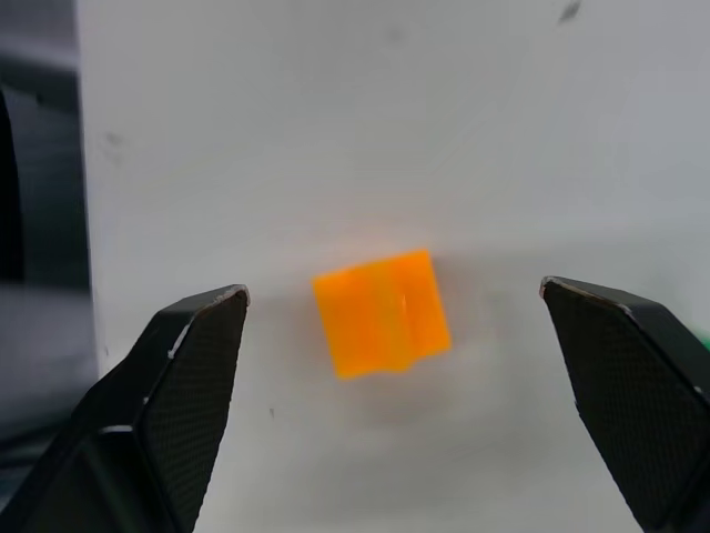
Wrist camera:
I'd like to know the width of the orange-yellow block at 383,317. 3.1 centimeters
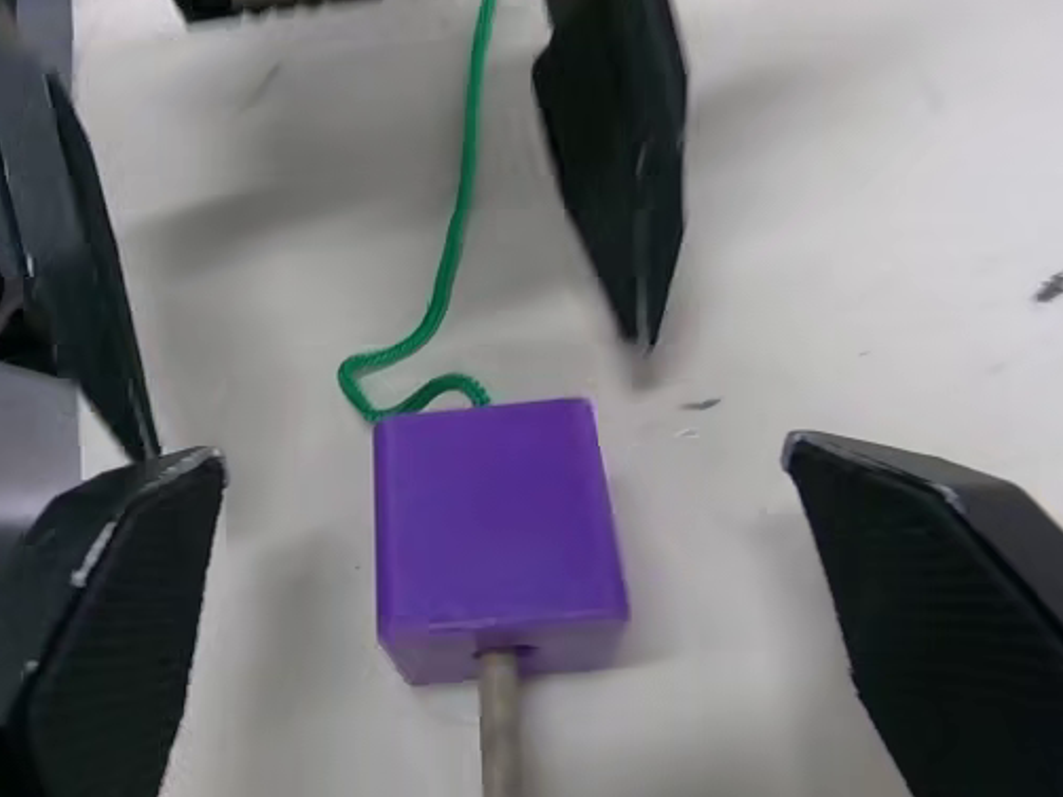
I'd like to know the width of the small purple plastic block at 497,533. 2.8 centimeters
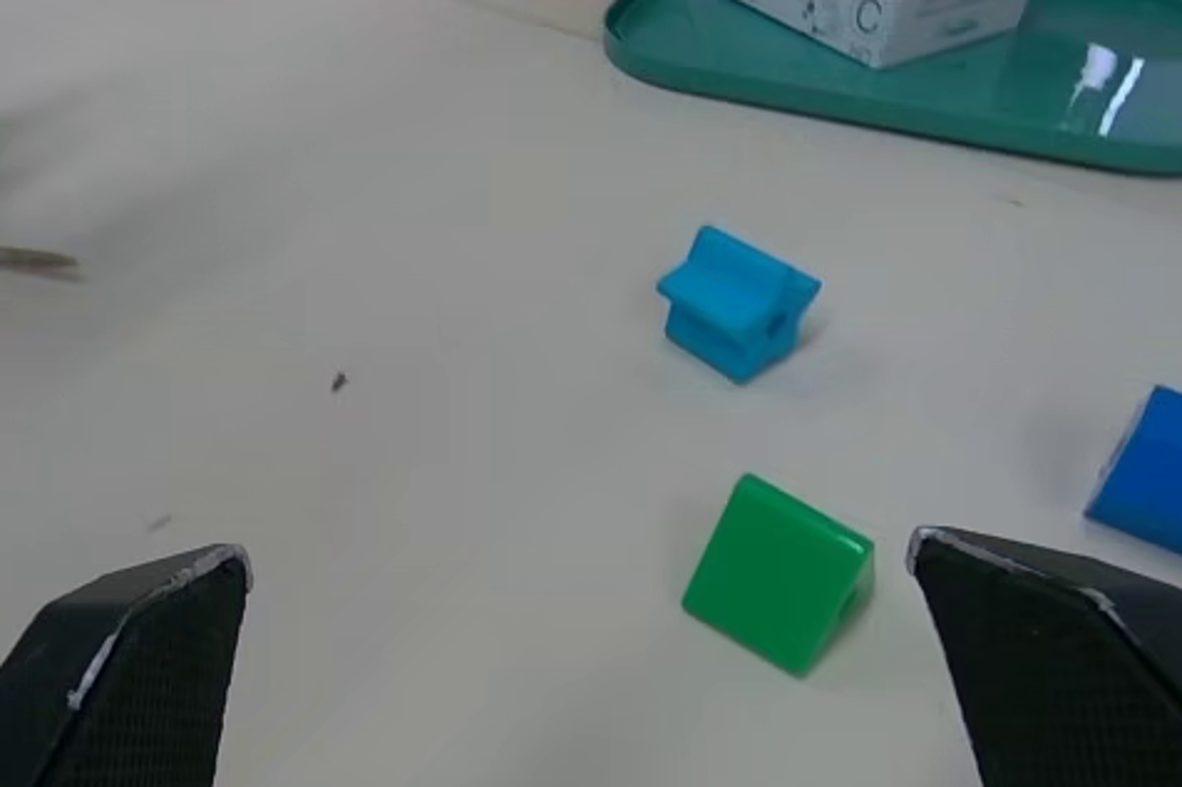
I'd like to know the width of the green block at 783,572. 3.0 centimeters
